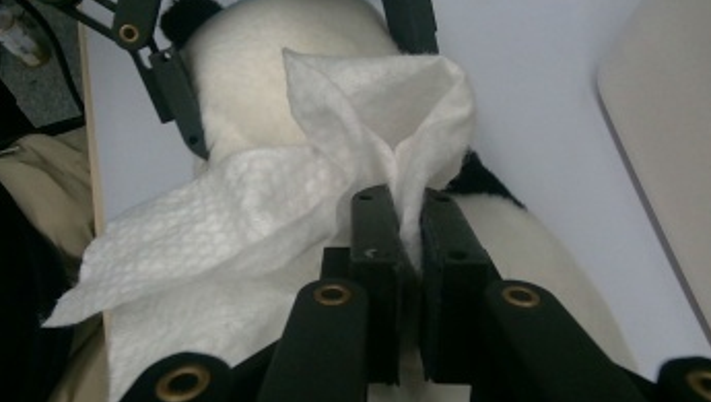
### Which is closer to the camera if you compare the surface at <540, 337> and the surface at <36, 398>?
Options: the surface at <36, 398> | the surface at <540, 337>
the surface at <540, 337>

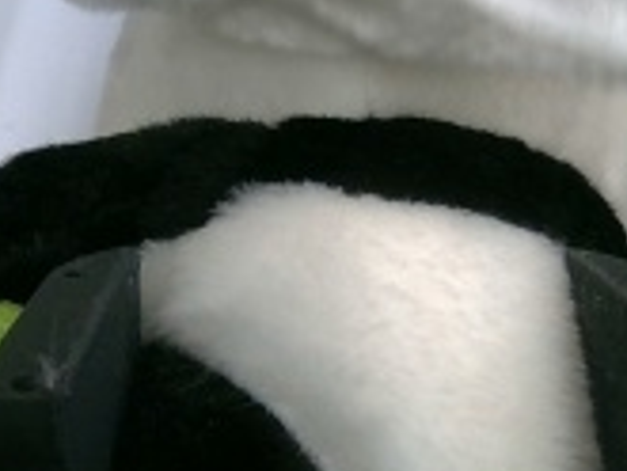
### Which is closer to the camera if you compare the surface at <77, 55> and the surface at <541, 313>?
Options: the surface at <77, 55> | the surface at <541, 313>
the surface at <541, 313>

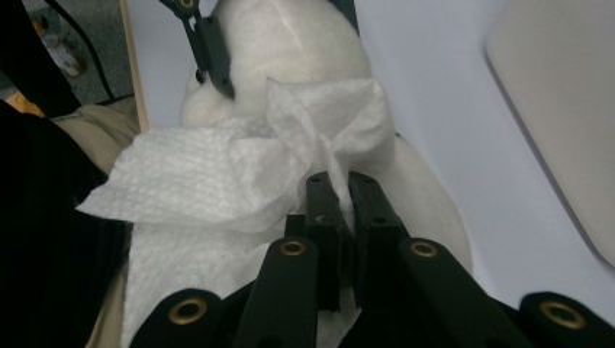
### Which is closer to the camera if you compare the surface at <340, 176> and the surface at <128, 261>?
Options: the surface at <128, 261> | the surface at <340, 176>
the surface at <340, 176>

